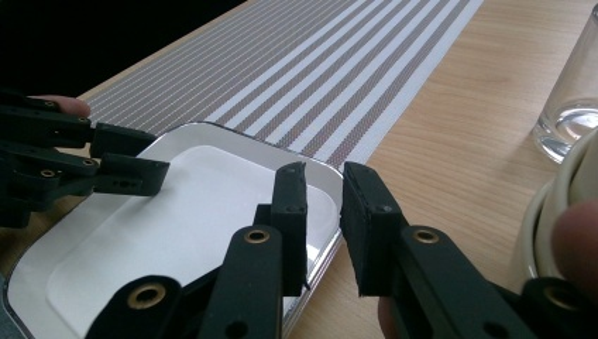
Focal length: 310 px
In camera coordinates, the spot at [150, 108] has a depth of 12.0 inches.
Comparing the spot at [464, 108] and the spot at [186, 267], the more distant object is the spot at [464, 108].
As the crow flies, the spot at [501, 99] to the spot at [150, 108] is 12.6 inches.
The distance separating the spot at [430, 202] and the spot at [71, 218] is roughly 8.8 inches.
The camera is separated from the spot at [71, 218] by 7.3 inches.
